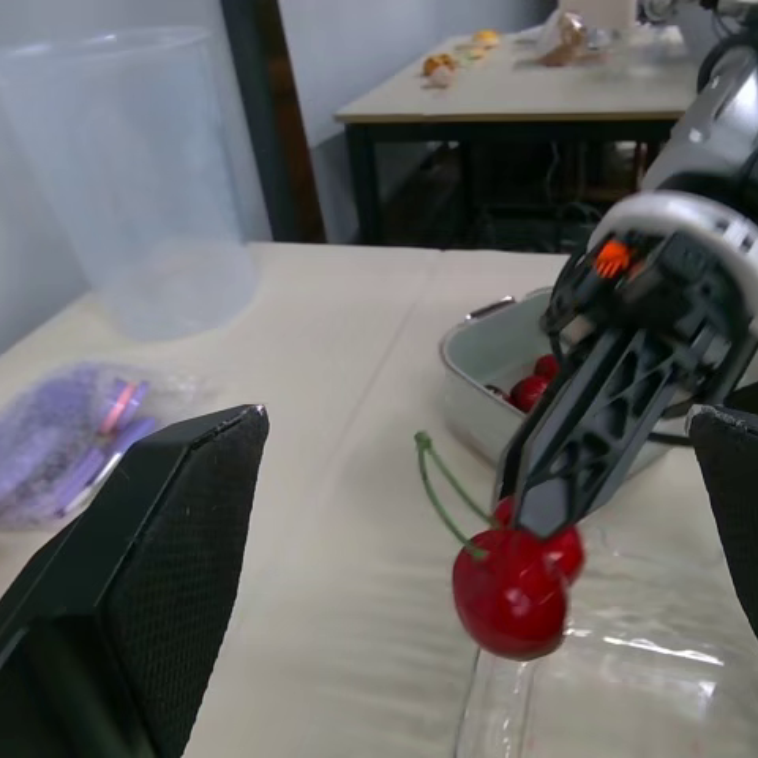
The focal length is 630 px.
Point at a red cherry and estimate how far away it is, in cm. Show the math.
Location: (509, 592)
Opposite edges: (510, 529), (510, 657)
Apparent size = 657 - 529 = 128 px
Physical size ≈ 2.9 cm
Depth = focal length · physical size / apparent size = 630 · 2.9 / 128 = 14.3 cm
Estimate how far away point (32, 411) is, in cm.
44.6
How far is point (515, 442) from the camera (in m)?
0.186
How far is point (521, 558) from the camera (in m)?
0.148
